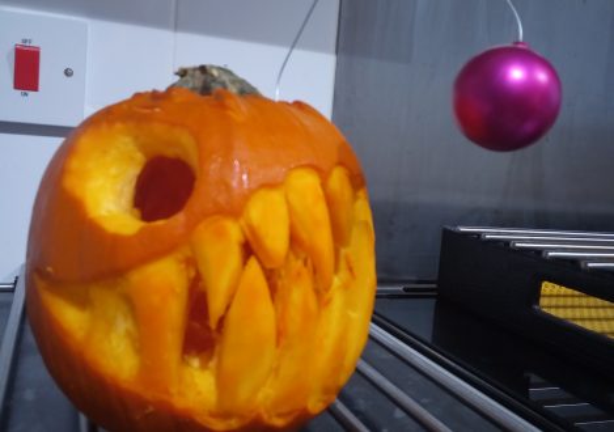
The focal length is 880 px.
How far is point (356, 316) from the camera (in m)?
0.516
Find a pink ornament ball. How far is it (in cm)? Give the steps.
Pixel: (507, 97)
Endpoints: (462, 131), (550, 64)
Apparent size = √((550 - 462)² + (131 - 64)²) = 111 px
Actual size ≈ 6.0 cm
Depth = focal length · actual size / apparent size = 880 · 6.0 / 111 = 47.6 cm
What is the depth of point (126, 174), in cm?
49.8
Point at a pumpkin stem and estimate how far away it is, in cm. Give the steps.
Pixel: (212, 80)
Endpoints: (176, 73), (257, 89)
Apparent size = √((257 - 176)² + (89 - 73)²) = 83 px
Actual size ≈ 5.0 cm
Depth = focal length · actual size / apparent size = 880 · 5.0 / 83 = 53.0 cm
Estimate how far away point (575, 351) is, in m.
0.712
